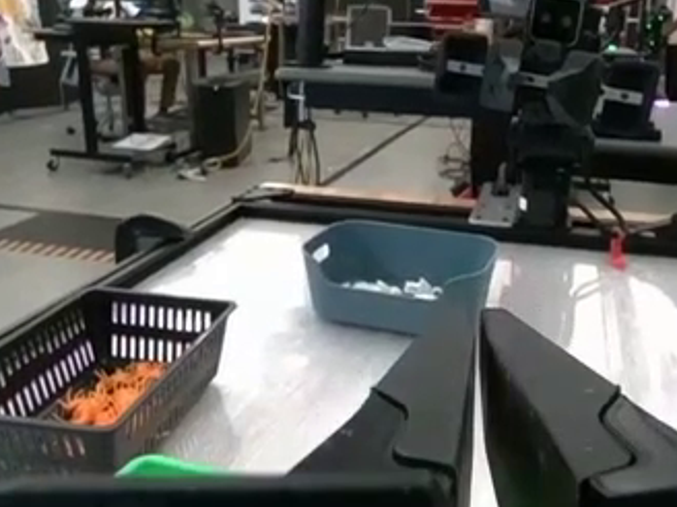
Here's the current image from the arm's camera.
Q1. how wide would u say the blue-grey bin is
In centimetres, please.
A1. approximately 14.4 centimeters

